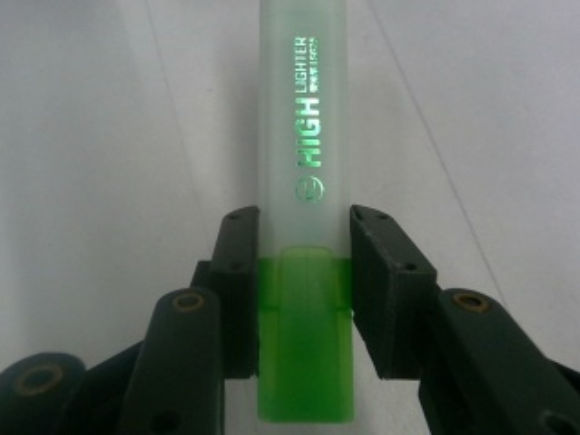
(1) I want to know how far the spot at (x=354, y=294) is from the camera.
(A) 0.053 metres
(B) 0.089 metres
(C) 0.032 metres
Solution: B
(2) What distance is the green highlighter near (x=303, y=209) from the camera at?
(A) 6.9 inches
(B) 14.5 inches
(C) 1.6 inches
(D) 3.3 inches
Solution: D
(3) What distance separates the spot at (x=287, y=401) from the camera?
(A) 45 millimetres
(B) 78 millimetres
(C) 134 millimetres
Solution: B
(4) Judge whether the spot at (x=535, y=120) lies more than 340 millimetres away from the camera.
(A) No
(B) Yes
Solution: A
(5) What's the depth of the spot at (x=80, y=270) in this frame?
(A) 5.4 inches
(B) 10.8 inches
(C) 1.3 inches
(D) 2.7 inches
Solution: A
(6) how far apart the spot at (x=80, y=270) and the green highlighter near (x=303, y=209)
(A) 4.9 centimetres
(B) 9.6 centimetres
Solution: B
